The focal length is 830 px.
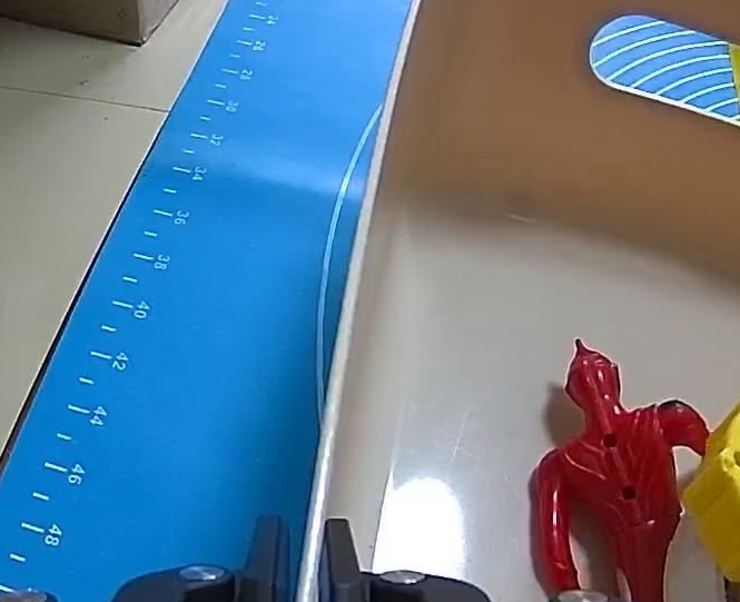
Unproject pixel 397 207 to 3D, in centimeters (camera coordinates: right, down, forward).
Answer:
(1.0, -3.2, 28.6)

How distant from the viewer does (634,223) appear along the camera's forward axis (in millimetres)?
302

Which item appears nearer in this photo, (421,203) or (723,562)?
(723,562)

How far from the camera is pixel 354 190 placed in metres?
0.31

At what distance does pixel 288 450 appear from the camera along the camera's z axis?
24.5cm

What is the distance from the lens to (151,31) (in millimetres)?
1010

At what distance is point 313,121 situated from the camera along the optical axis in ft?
1.06

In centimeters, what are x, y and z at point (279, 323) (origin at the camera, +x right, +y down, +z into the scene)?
(-2.9, 0.7, 27.0)

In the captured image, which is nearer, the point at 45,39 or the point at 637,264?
the point at 637,264

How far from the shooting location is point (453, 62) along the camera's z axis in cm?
25.7

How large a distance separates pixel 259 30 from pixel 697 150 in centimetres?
19.2

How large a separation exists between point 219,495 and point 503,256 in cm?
13.1

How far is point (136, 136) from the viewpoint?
92.3 cm

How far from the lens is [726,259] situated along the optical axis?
11.93 inches

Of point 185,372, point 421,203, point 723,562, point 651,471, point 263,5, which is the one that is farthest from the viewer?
point 263,5

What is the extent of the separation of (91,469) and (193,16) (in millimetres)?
945

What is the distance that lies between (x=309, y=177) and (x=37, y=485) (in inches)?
5.89
